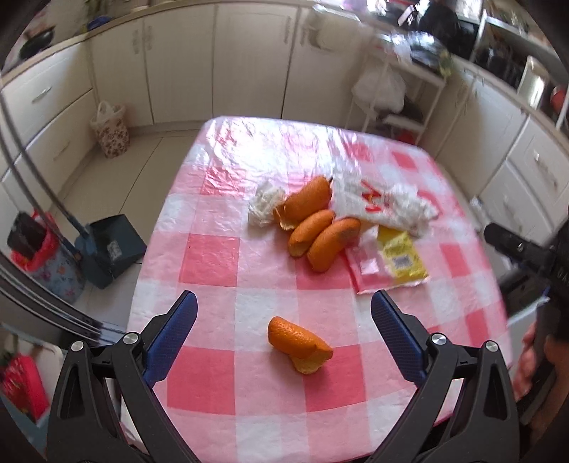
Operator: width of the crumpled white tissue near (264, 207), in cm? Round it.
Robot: 3 cm
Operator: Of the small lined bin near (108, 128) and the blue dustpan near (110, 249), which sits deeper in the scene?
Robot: It's the small lined bin.
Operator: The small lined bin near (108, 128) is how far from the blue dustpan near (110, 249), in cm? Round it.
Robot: Close to 68 cm.
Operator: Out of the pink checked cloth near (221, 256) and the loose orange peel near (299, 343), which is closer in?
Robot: The loose orange peel sits closer.
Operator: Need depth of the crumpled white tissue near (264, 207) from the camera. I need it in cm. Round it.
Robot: 23 cm, roughly.
